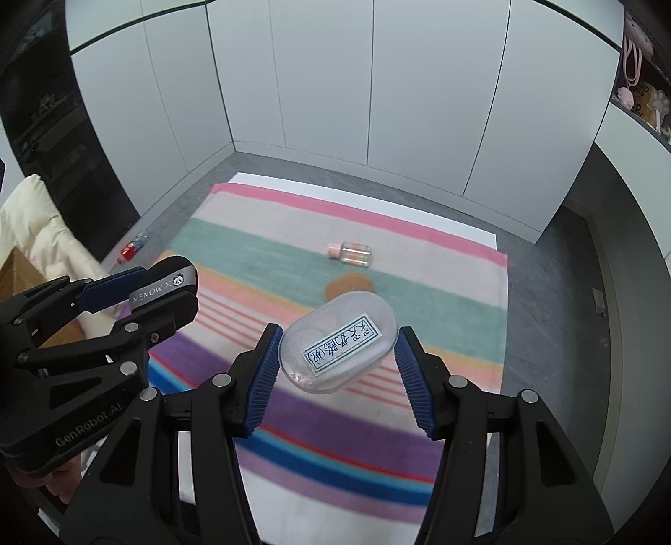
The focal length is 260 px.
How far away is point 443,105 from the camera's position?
0.768 metres

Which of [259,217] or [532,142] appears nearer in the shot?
[259,217]

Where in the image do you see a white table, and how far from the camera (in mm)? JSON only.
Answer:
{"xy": [419, 214], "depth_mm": 428}

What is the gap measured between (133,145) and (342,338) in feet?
4.329

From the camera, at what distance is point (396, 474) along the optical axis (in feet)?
0.665

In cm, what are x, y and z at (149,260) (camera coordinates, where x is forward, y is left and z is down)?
(96.4, 85.8, -1.6)

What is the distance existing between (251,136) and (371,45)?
0.894 metres

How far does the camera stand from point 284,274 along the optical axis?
35.9cm

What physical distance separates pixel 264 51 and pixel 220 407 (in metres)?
1.331

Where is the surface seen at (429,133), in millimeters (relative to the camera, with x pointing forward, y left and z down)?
(891, -372, -522)

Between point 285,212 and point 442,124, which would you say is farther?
point 442,124

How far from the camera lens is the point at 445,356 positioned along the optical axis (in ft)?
0.928

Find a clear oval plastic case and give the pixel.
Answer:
[339,342]

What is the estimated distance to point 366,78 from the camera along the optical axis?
81.9 cm

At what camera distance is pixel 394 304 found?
32.9 cm

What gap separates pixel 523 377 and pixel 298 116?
1445 mm

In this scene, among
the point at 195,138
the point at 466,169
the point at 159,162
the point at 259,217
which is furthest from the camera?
the point at 195,138

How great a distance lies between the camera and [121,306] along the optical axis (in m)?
0.334

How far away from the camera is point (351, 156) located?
1161 millimetres
